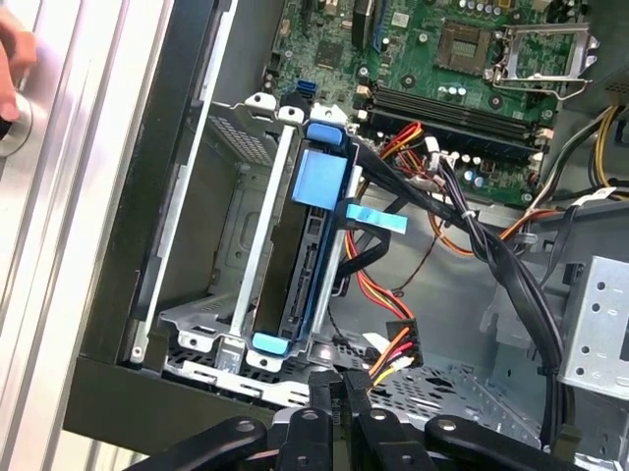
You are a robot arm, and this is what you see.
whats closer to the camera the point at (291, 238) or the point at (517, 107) the point at (291, 238)
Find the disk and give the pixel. (316, 235)
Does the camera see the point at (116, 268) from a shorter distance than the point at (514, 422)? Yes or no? yes
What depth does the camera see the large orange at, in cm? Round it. I can't find the large orange in this picture.
